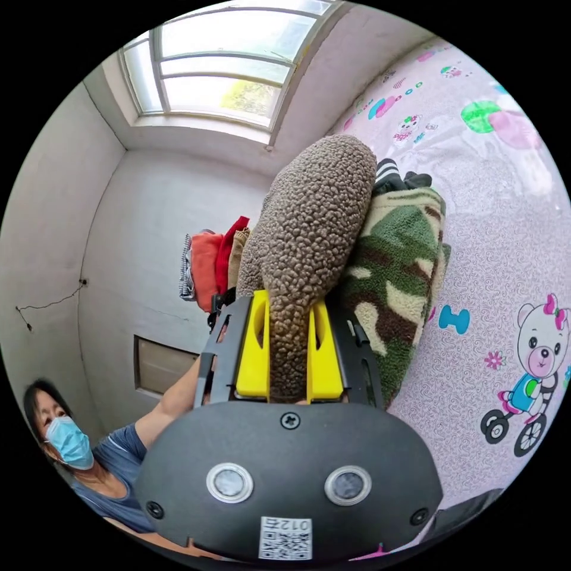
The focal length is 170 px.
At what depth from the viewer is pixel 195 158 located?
1419 millimetres

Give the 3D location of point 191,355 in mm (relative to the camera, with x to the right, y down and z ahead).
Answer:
(-1201, 787, 1808)

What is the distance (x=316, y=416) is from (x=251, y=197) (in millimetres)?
2064

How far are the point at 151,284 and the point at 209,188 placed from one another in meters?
1.258

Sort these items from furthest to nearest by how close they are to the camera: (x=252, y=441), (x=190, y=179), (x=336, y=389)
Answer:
(x=190, y=179) → (x=336, y=389) → (x=252, y=441)

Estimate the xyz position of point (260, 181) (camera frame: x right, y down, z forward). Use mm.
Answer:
(-331, -1313, 1732)

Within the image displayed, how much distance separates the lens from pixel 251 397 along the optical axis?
0.190 ft

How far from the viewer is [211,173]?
1539mm

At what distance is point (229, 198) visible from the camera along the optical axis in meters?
1.662

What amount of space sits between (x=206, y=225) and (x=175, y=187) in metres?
0.622

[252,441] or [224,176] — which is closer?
[252,441]

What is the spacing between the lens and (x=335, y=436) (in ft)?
0.127

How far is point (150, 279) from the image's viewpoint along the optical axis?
1.483 meters

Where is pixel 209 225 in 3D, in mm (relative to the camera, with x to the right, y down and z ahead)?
(-858, -727, 1639)

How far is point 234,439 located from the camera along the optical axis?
0.123 feet

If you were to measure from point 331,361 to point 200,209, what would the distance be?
2.037m

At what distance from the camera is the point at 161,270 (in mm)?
1525

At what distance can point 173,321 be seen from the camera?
1655 millimetres

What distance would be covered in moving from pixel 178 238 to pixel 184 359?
1453mm

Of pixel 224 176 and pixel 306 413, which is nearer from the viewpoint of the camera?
pixel 306 413

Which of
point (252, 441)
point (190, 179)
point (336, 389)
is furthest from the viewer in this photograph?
point (190, 179)

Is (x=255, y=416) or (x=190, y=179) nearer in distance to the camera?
(x=255, y=416)

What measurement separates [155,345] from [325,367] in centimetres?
237.3
